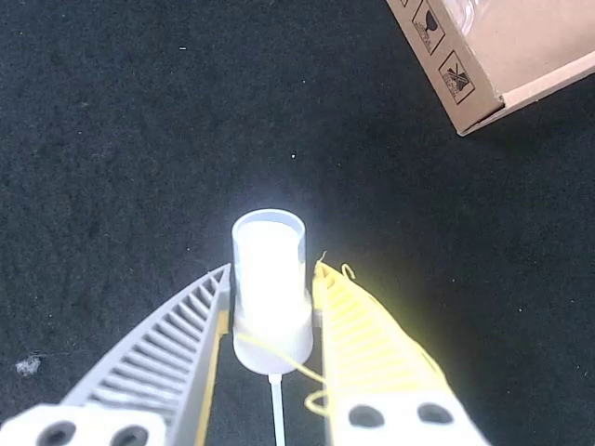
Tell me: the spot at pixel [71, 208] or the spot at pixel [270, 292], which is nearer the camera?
spot at pixel [270, 292]

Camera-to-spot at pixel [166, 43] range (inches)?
10.0

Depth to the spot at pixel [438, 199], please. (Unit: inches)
9.5

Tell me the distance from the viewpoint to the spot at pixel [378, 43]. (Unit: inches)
9.9

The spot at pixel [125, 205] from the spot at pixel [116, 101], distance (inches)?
2.5

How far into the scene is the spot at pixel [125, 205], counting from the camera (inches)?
9.7

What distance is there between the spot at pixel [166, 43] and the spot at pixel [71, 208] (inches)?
4.5

